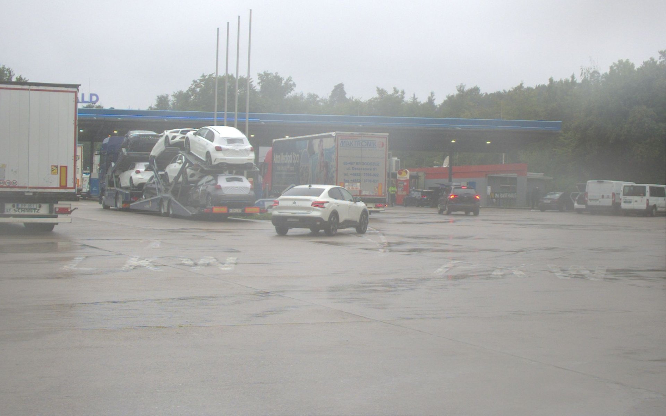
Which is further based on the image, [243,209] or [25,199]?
[243,209]

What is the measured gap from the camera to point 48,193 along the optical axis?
103 feet

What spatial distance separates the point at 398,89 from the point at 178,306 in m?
42.1

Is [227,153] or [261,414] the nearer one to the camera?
[261,414]

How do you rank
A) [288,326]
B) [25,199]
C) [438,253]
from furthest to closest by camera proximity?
[25,199] > [438,253] > [288,326]

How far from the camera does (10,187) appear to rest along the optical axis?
102ft

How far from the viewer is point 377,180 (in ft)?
181

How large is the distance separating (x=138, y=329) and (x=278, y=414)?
4.16 m

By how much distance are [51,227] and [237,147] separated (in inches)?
575

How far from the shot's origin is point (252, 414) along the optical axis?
25.3 ft

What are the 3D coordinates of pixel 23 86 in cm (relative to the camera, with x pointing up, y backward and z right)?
(304, -3114, -805)

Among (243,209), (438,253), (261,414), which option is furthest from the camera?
(243,209)

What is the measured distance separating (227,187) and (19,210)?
14649 mm

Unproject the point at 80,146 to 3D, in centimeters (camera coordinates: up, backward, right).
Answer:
(153, -3173, -667)

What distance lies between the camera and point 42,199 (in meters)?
31.3

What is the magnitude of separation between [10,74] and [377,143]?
86.8 feet

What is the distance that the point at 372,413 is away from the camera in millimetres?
7862

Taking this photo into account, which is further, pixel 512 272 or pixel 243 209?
pixel 243 209

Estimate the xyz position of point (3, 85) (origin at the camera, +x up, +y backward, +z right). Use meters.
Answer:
(3.05, -30.84, -8.48)

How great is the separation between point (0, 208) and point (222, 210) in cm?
1480

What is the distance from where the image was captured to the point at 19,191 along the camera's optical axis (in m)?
31.2

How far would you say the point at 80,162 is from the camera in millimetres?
31745

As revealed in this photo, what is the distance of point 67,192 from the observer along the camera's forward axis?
1245 inches
